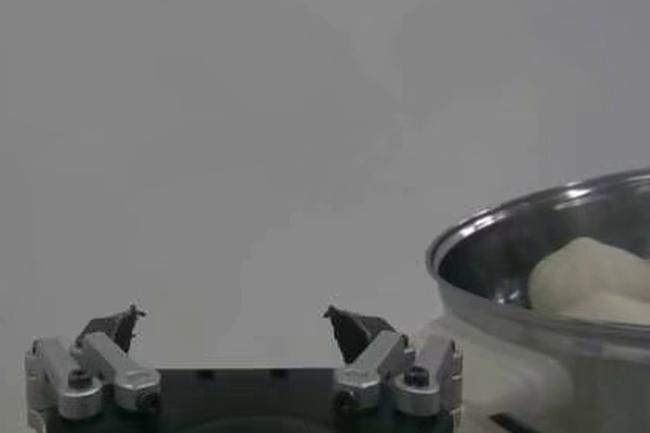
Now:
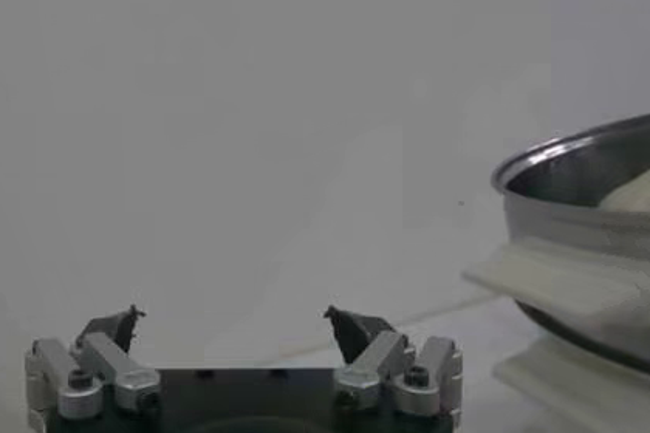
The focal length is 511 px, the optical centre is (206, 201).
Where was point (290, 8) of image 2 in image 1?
[253, 76]
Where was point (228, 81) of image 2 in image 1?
[197, 144]
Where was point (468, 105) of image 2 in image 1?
[425, 161]
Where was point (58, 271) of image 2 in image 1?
[39, 327]
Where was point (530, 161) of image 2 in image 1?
[461, 234]
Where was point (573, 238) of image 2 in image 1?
[476, 326]
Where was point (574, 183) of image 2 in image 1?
[504, 252]
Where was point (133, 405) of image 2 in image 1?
on the gripper
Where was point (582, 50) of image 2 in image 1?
[529, 107]
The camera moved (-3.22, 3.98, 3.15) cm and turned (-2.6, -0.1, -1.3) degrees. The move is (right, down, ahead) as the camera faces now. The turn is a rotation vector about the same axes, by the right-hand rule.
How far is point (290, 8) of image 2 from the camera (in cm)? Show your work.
Same point in image 1: (253, 76)
Lens distortion: small
Without the rotation = (253, 76) rotated by (2.6, 0.1, 1.3) degrees = (258, 52)
Parallax in y = 52 - 8 = 44 px
Pixels from centre = 52 - 201 = -149 px
Depth = (focal length · move down - pixels from centre · move ahead) / parallax = (511 · 3.98 - (-149) · 3.15) / 44 = (2033.78 - (-469.35)) / 44 = 2503.13 / 44 = 56.9 cm
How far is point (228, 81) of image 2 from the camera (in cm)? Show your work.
Same point in image 1: (197, 144)
Lens distortion: small
Without the rotation = (197, 144) rotated by (2.6, 0.1, 1.3) degrees = (199, 120)
Parallax in y = 120 - 81 = 39 px
Pixels from centre = 120 - 201 = -81 px
Depth = (focal length · move down - pixels from centre · move ahead) / parallax = (511 · 3.98 - (-81) · 3.15) / 39 = (2033.78 - (-255.15)) / 39 = 2288.93 / 39 = 58.7 cm
